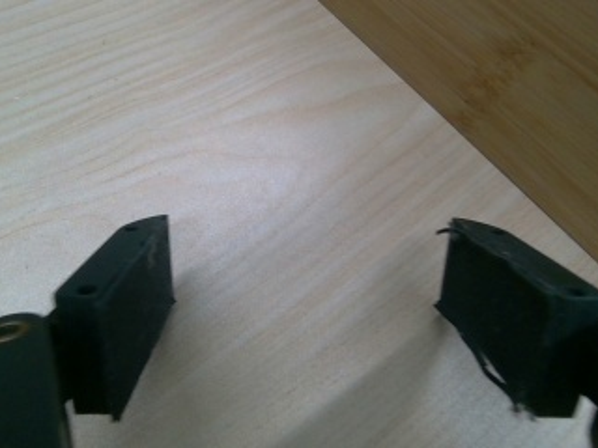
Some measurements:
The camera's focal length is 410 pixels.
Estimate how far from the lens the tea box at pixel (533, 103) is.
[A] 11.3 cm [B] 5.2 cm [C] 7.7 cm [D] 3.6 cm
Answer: A
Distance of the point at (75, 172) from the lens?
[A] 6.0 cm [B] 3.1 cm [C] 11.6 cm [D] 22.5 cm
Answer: C
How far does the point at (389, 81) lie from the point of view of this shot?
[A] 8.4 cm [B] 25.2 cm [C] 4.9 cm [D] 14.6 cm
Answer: D
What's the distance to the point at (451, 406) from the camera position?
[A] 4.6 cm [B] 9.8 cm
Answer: B
